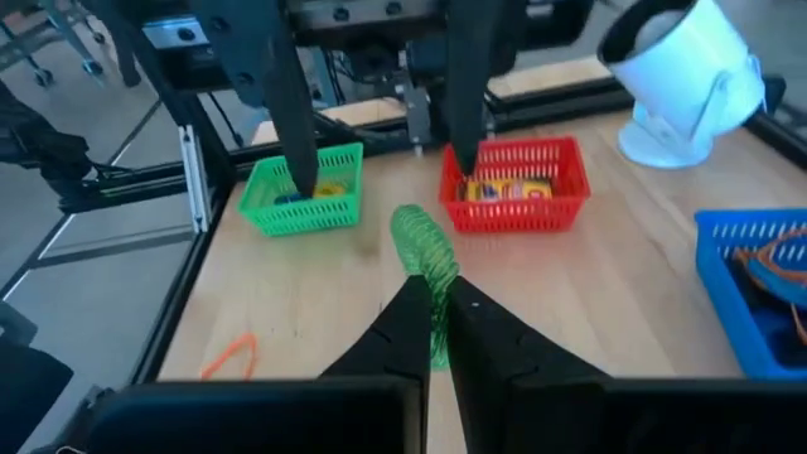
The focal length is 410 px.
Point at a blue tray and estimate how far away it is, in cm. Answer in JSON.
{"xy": [729, 228], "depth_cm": 36.2}
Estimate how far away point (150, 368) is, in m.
0.41
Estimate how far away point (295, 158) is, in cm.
12.1
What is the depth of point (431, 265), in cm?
10.7
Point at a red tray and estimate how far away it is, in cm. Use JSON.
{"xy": [536, 158], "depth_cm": 50.0}
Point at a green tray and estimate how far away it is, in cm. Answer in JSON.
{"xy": [309, 215], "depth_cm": 50.0}
